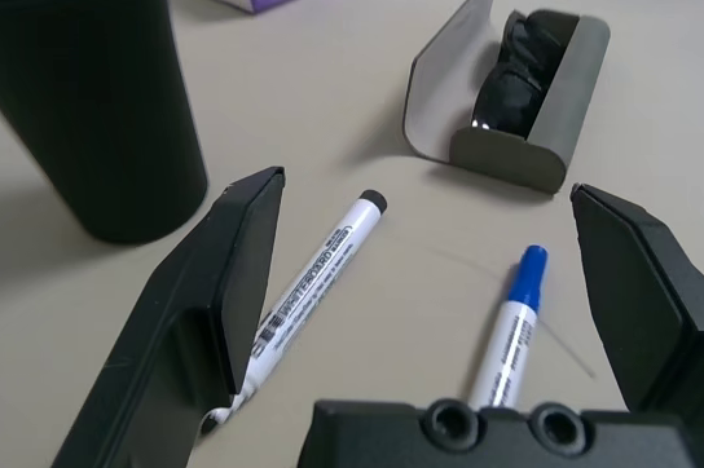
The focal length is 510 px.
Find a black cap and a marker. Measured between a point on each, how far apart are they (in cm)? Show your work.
Black cap: at (372, 194), depth ≈ 23.9 cm
Marker: at (497, 384), depth ≈ 16.9 cm
Difference across the image ≈ 7.4 cm
Depth difference = 23.9 − 16.9 = 7.0 cm
Straight-line distance = √(difference across the image² + depth difference²) = √(7.4² + 7.0²) = 10.2 cm
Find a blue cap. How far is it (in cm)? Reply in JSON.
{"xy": [523, 291], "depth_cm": 19.9}
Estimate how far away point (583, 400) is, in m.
0.18
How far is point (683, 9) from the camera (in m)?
0.41
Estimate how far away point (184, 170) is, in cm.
22.9
